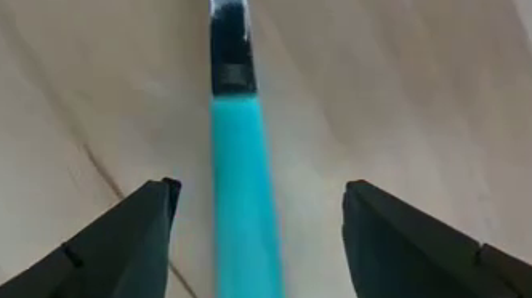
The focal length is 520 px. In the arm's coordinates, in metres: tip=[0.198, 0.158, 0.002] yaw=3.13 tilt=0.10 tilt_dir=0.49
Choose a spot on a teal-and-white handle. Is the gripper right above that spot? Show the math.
Teal-and-white handle: at (250, 295)
Going straight down, the gripper lands at: (270, 191)
Gap right in the image ≈ -0.004 m
Gap up in the image ≈ -0.025 m
Image right, in the arm's axes = (cos(yaw), sin(yaw)) = (cos(3.13), sin(3.13)) = (-1.000, 0.012)
Image up, in the arm's axes = (-sin(yaw), cos(yaw)) = (-0.012, -1.000)
Move = gap right × image right + gap up × image up = -0.004 × (-1.000, 0.012) + (-0.025) × (-0.012, -1.000) = (0.004, 0.025) m
Goal = tip + move = (0.198, 0.158) + (0.004, 0.025) = (0.202, 0.183) m
Distance to move = √(0.004² + 0.025²) = 0.025 m
Lined up (within 0.02 m)? 0.025 ≥ 0.02, so no
